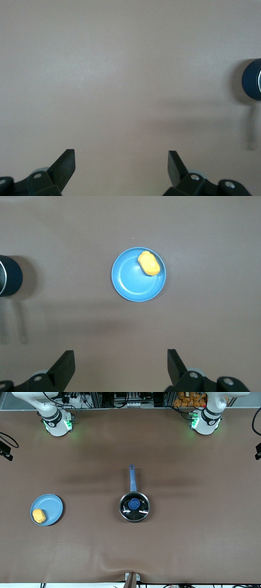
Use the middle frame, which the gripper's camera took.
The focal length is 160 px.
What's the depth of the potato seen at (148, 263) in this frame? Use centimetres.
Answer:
54.8 centimetres
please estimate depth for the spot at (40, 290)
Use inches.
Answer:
24.2 inches
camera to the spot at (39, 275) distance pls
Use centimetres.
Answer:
60.7 centimetres
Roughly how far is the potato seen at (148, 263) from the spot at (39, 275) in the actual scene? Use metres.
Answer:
0.421 metres
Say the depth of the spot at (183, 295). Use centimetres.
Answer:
59.2 centimetres
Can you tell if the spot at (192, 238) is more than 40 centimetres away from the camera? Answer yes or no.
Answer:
Yes
